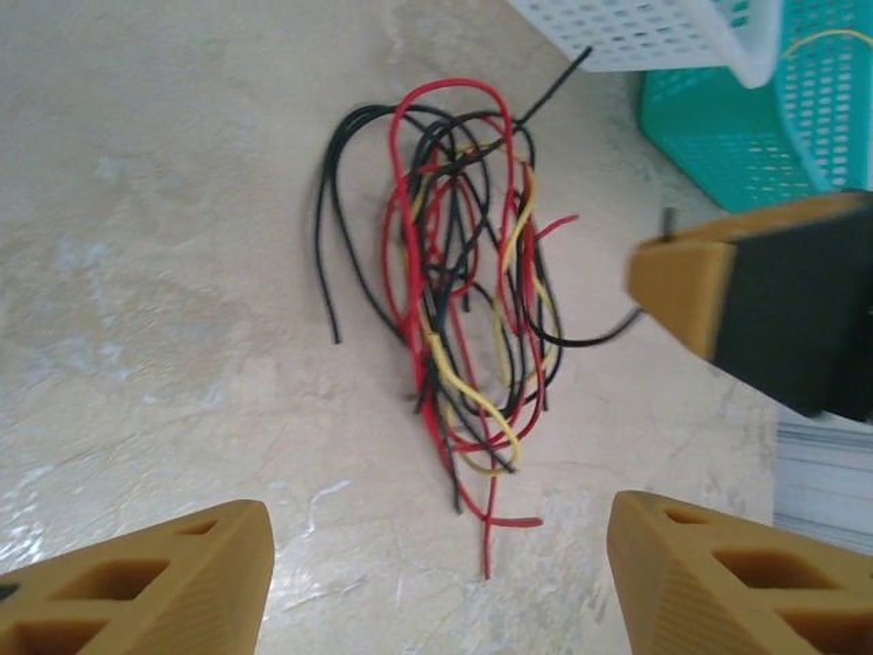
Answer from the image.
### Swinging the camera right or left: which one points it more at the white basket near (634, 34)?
right

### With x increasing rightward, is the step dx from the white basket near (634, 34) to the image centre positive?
no

